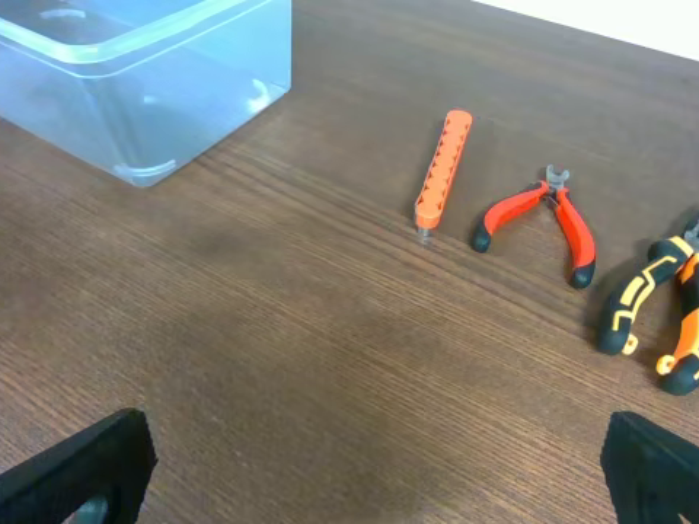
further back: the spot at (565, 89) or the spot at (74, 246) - the spot at (565, 89)
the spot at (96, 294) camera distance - 27cm
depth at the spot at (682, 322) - 25cm
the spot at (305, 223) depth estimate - 30cm
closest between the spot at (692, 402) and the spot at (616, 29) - the spot at (692, 402)
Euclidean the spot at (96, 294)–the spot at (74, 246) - 4cm
